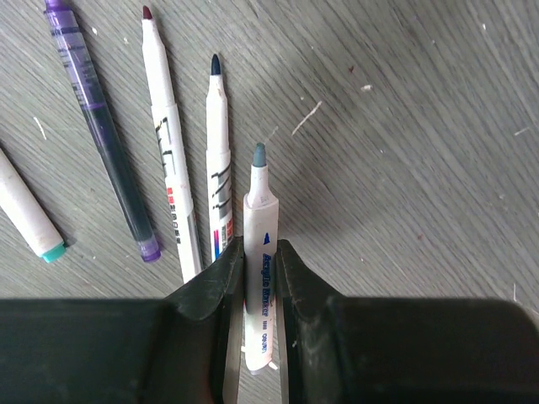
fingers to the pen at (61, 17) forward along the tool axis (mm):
41
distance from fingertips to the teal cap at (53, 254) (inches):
4.2
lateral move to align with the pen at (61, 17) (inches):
2.7 left
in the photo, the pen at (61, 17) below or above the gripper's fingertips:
above
